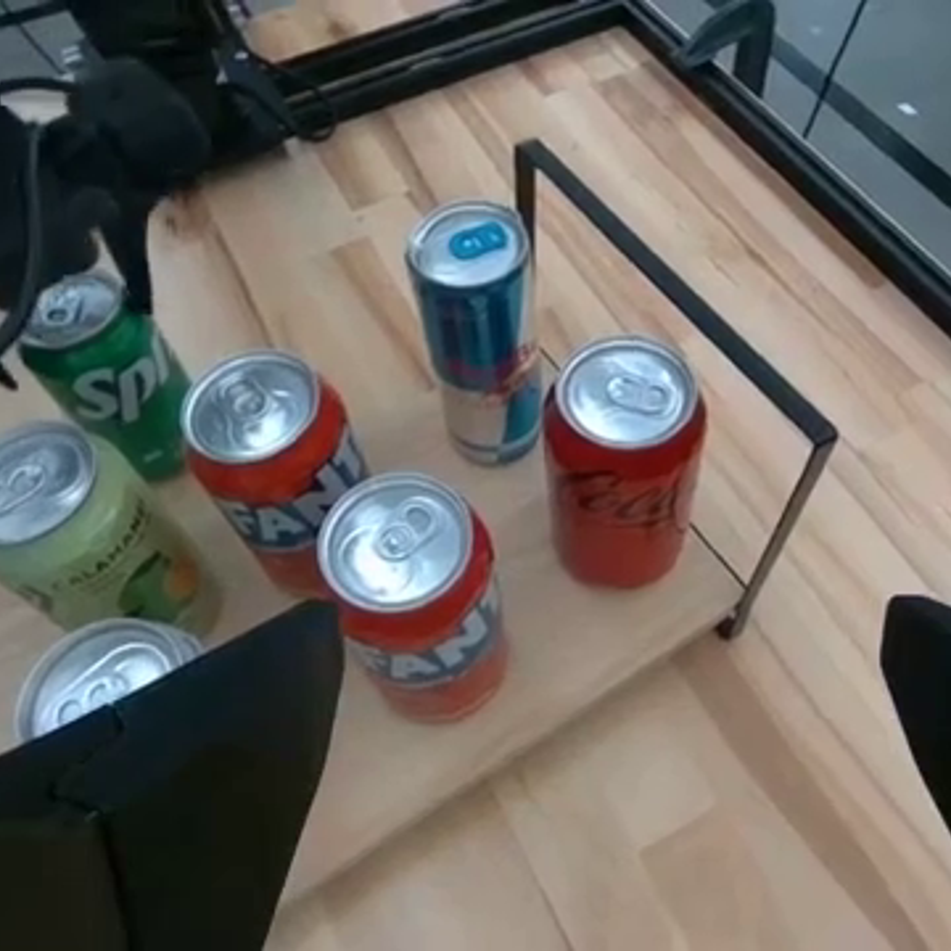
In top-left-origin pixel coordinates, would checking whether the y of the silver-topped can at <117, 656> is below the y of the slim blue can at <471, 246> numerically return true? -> No.
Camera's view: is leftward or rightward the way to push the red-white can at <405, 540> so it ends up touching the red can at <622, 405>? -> Rightward.
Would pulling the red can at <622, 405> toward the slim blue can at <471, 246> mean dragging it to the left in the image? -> Yes.
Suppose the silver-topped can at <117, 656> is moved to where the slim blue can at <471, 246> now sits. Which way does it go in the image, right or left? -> Right.
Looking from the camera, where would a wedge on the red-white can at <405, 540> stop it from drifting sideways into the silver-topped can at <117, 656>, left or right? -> Left.
